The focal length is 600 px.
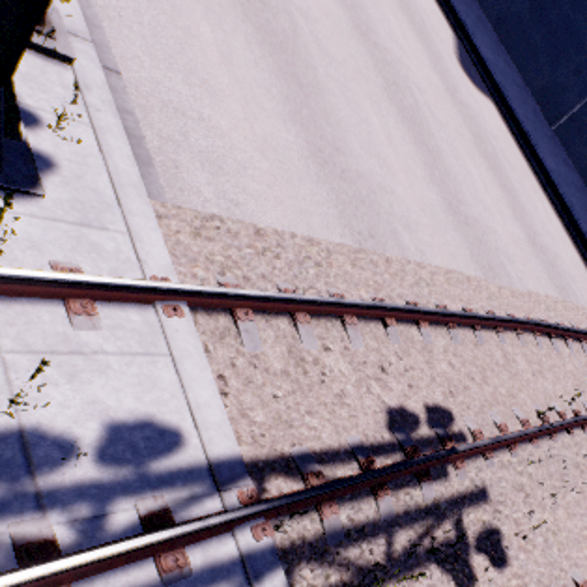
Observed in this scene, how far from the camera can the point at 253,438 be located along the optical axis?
5356 mm

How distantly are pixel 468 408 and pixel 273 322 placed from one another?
130 inches

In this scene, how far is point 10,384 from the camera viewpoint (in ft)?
14.4

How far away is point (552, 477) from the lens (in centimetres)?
854

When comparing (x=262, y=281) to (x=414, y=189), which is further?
(x=414, y=189)

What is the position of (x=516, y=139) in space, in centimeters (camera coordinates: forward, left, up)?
(1970, -740, 499)

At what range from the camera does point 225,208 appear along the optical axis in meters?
7.53

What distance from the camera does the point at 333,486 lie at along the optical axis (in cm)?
525

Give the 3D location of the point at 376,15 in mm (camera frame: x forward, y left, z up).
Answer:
(16304, -2276, 6793)

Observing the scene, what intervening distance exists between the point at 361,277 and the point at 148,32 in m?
4.01

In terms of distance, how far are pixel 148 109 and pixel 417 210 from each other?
17.0 ft

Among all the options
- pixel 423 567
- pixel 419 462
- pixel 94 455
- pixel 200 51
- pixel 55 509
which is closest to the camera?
pixel 55 509

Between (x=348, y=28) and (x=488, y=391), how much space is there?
30.0 feet

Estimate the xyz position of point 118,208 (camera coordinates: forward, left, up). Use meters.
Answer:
(6.06, 1.50, 0.70)

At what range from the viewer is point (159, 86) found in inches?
322

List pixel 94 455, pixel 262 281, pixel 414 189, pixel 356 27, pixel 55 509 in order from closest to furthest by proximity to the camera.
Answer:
pixel 55 509
pixel 94 455
pixel 262 281
pixel 414 189
pixel 356 27

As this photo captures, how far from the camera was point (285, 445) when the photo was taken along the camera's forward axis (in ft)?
18.1

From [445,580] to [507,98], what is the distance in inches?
737

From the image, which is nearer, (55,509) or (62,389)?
(55,509)

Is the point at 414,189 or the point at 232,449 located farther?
the point at 414,189

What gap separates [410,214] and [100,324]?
6975 mm

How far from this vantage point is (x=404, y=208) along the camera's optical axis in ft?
35.5

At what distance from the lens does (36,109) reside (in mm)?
6208
